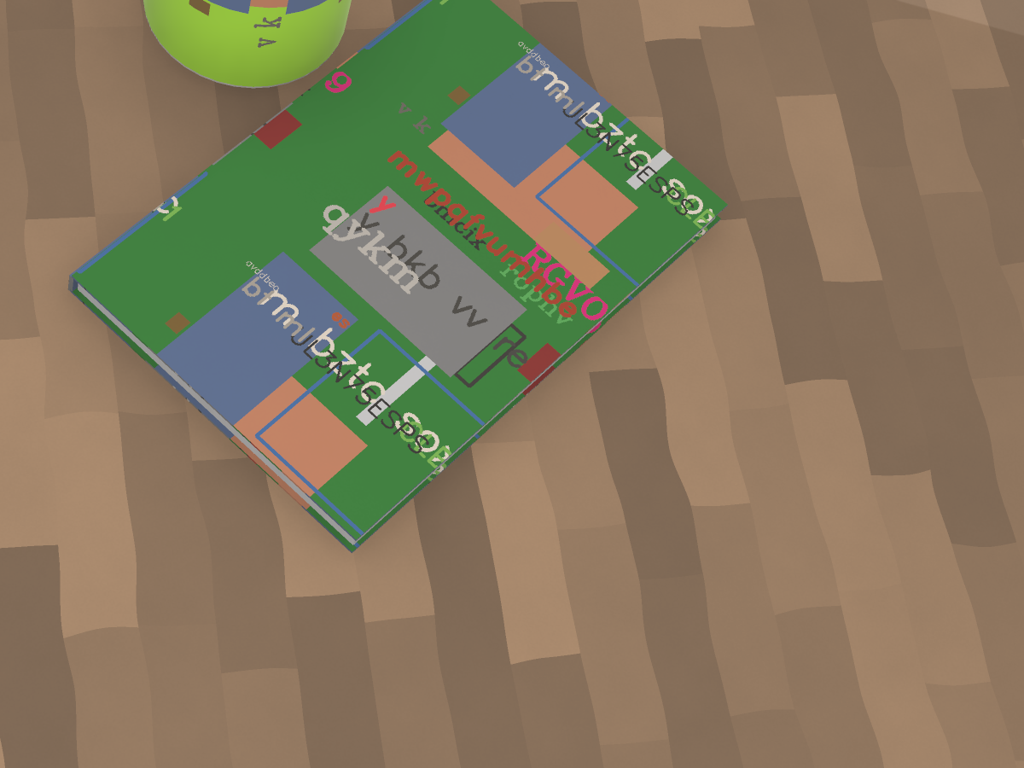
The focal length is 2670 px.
[INFO] lens-to-spot at [910, 619] distance: 36 in
[INFO] lens-to-spot at [943, 721] distance: 35 in
[INFO] the spot at [576, 421] observed depth: 36 in
[INFO] measured distance the spot at [576, 421] to the spot at [539, 49]: 6 in
[INFO] dist the spot at [943, 721] to the spot at [378, 201]: 10 in
